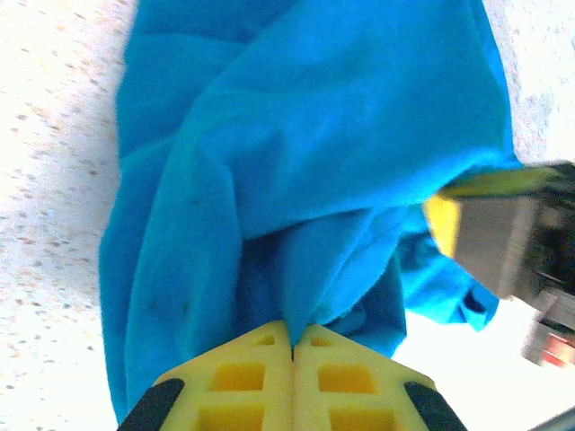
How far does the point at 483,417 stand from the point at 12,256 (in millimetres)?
422

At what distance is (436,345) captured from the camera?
0.308m

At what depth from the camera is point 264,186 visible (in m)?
0.130

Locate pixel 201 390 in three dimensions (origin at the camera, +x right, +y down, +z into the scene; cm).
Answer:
(-1.5, 3.1, 6.1)

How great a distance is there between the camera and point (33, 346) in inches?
6.77

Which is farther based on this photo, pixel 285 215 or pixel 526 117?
pixel 526 117

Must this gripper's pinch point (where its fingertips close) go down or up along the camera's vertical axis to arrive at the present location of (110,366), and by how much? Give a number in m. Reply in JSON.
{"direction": "down", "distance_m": 0.025}

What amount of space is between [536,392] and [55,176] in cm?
50.6

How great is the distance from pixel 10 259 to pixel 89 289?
0.037m

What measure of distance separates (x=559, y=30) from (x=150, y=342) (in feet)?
1.506

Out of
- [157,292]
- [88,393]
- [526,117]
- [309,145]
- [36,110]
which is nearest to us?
[157,292]

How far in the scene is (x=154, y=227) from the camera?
125 mm

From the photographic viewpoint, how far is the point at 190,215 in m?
0.120

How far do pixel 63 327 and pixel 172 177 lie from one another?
0.112 metres

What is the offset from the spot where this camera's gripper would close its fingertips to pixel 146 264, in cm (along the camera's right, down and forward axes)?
(-5.0, -1.7, 2.8)

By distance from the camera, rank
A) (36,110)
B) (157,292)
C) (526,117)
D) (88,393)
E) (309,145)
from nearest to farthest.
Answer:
1. (157,292)
2. (309,145)
3. (36,110)
4. (88,393)
5. (526,117)

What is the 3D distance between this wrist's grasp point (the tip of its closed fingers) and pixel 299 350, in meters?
0.020

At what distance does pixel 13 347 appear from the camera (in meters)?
0.169

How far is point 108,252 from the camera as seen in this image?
142mm

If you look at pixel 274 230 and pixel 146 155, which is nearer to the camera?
pixel 274 230

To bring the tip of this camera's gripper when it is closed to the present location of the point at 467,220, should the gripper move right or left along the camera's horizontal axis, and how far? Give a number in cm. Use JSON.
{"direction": "right", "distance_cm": 8.9}

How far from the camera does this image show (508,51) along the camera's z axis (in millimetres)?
318

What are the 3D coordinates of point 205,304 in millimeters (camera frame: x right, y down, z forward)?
(-25, 27, 105)

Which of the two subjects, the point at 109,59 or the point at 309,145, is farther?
the point at 109,59

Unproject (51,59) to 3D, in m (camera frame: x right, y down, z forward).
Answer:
(-0.113, -0.074, 0.165)

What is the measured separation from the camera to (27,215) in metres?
0.166

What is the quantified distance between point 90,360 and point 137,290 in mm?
99
